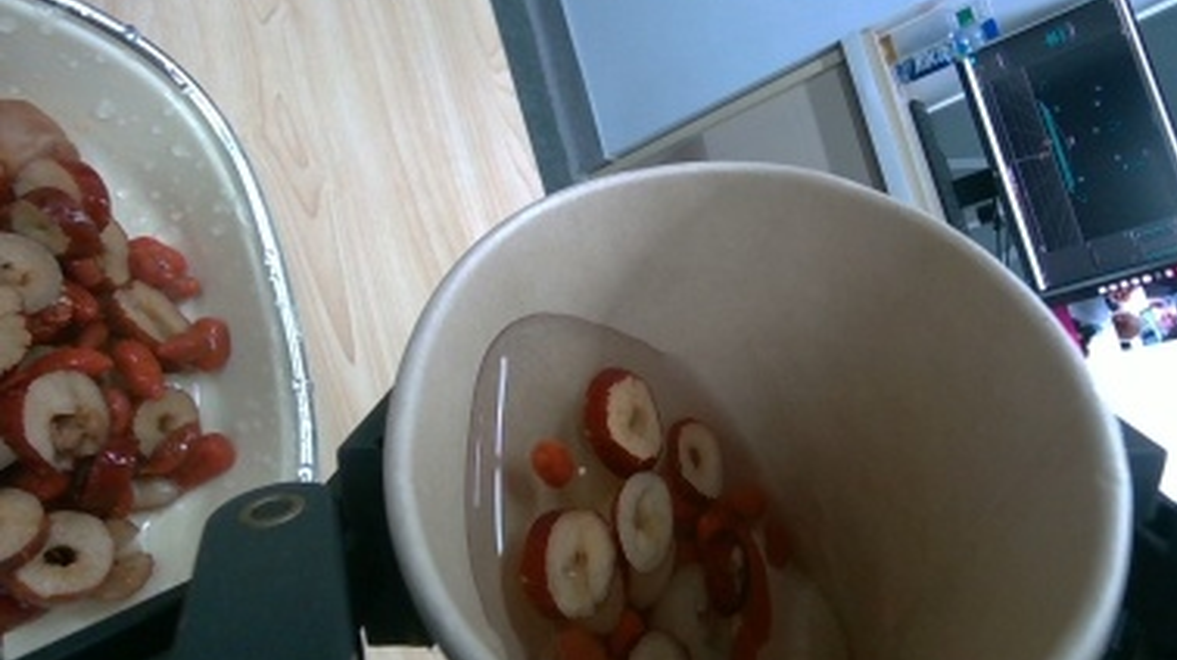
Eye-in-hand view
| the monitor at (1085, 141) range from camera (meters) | 1.50 |
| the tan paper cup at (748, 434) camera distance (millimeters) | 131 |
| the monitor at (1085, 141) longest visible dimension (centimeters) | 59 |
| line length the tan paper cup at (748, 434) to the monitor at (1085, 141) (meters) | 1.72 |
